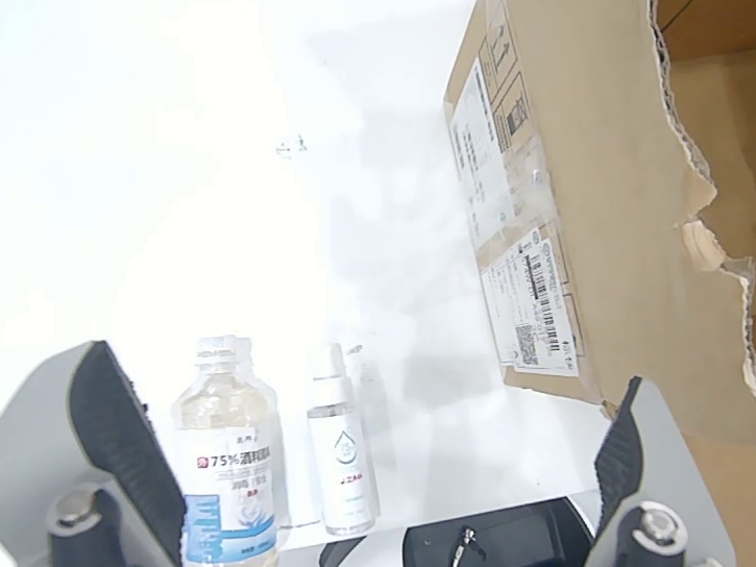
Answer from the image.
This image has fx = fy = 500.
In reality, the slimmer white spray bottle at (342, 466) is 4 centimeters wide.
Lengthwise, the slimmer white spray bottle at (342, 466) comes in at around 15 centimeters.
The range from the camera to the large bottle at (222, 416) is 34 centimeters.
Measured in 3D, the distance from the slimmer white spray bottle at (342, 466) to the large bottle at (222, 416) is 9 centimeters.
